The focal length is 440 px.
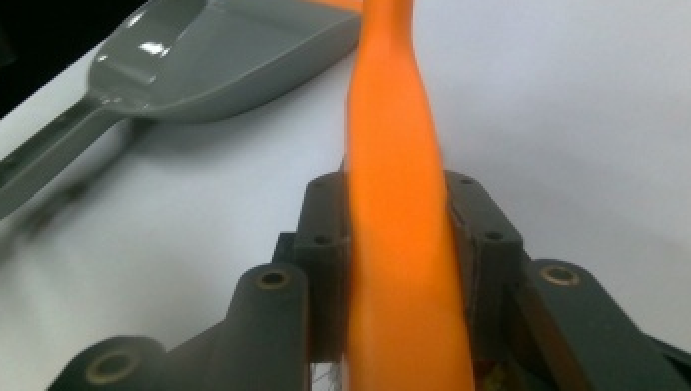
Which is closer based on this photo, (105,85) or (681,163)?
(681,163)

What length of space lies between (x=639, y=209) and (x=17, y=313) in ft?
0.903

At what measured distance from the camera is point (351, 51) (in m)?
0.237

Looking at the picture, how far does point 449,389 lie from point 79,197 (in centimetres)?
25.7

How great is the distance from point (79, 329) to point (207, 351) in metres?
0.168

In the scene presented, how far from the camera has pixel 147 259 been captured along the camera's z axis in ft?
0.674

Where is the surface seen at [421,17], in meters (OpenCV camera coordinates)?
(0.041, -0.097, 0.232)

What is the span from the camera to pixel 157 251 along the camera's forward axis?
0.675 feet

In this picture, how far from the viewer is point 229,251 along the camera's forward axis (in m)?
0.189

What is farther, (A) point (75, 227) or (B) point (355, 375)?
(A) point (75, 227)

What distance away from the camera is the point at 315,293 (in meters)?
0.076

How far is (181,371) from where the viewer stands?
62 mm

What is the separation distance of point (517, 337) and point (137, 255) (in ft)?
0.617

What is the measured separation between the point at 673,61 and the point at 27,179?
0.297 metres

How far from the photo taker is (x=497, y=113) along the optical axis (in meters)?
0.176

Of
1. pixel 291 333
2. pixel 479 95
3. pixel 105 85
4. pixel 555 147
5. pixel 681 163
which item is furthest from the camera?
pixel 105 85

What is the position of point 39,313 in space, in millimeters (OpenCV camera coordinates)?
(-148, 57, 213)

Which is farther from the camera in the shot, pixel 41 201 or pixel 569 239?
pixel 41 201

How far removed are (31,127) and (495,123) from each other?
34.8 cm

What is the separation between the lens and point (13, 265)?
24.3 cm

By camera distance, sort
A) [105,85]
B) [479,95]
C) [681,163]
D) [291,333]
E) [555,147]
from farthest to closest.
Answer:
[105,85] > [479,95] > [555,147] > [681,163] > [291,333]

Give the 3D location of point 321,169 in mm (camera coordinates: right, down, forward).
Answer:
(-11, -12, 196)

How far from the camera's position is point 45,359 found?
0.194 metres
